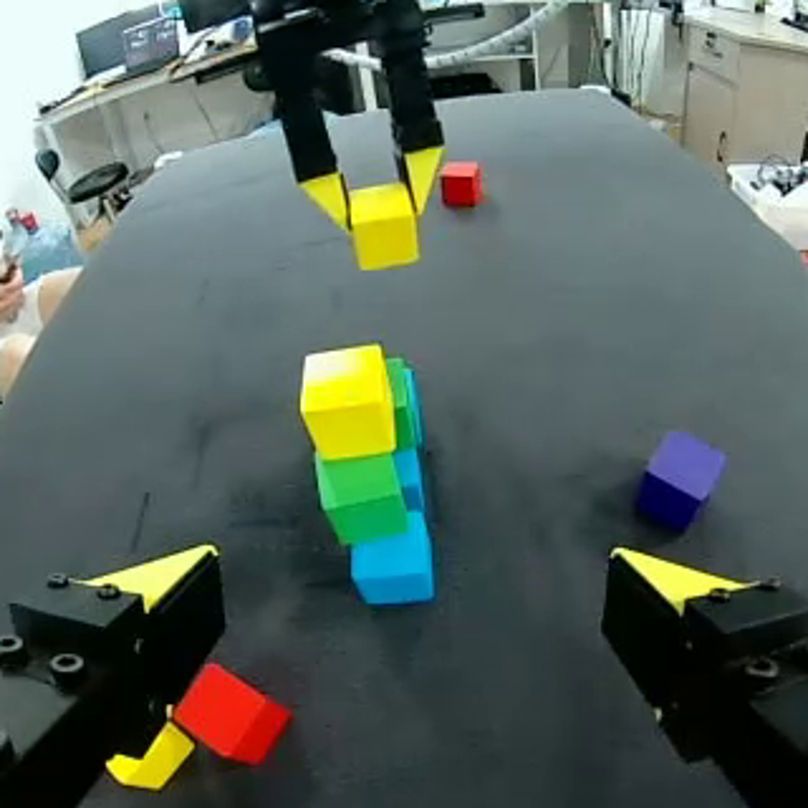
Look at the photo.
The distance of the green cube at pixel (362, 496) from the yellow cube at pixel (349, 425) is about 2.8 centimetres.
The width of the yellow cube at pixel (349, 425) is 3.2 centimetres.
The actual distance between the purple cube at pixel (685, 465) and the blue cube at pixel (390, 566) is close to 13.7 centimetres.
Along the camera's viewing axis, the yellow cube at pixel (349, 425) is 19.0 centimetres out.
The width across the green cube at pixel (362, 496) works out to 3.1 centimetres.
